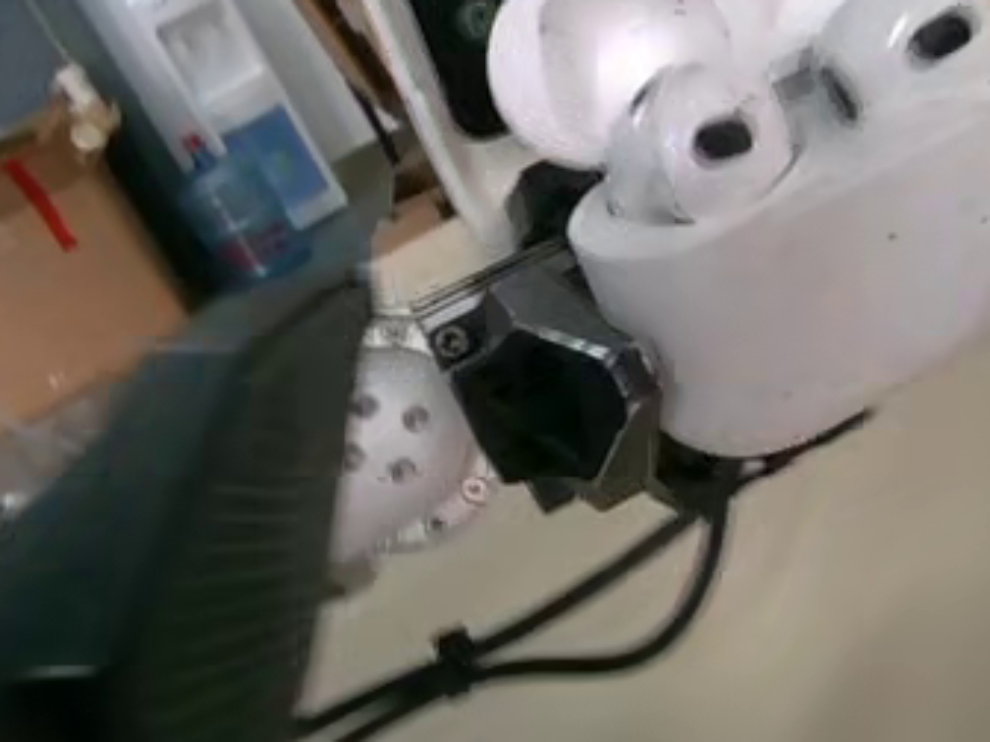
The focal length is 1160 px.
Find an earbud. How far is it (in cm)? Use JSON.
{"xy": [705, 139], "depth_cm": 12.4}
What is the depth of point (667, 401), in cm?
14.6
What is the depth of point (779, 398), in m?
0.131
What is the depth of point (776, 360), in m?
0.129
